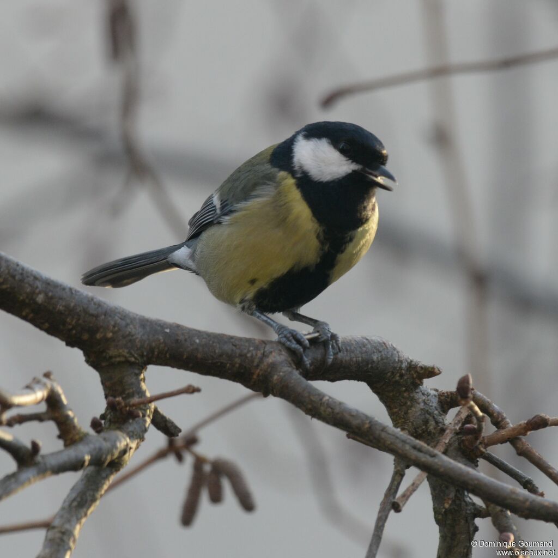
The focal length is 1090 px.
The distance between the lens and the point at 132,47 is 340mm.
The distance between the lens and the great tit at 280,229 is 377mm.
The distance between the lens and the point at 102,355 is 269mm.
The distance between the lens and the point at 174,444 is 282mm.
